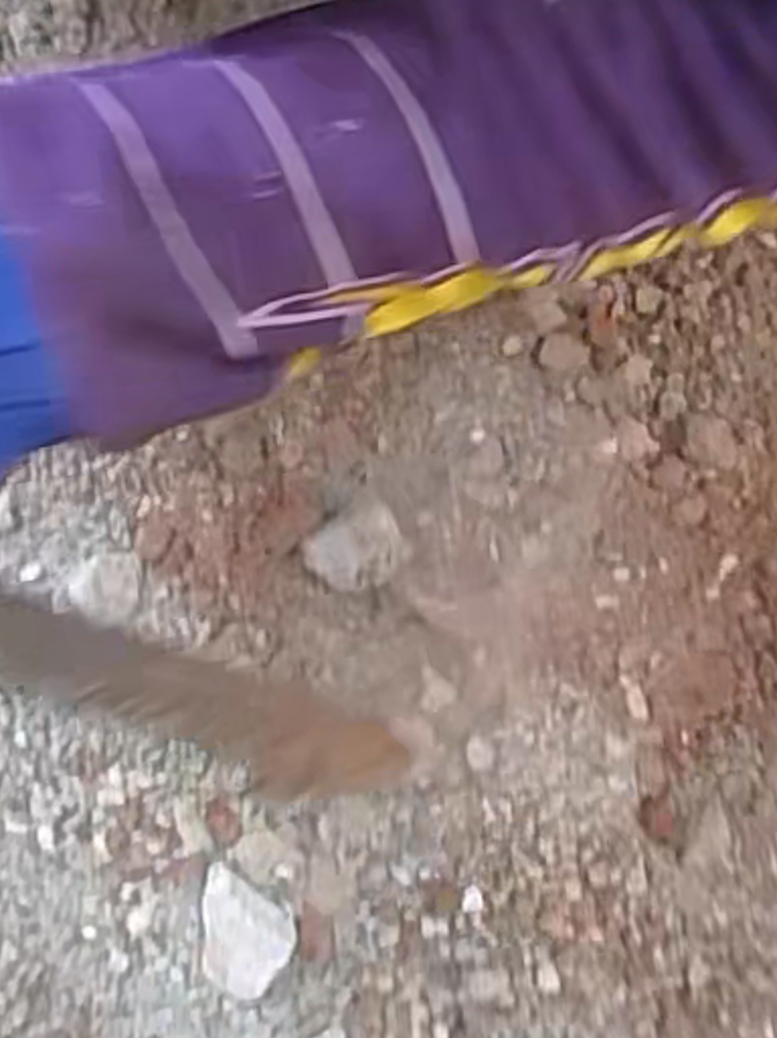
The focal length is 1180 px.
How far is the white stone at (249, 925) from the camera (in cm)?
49.2
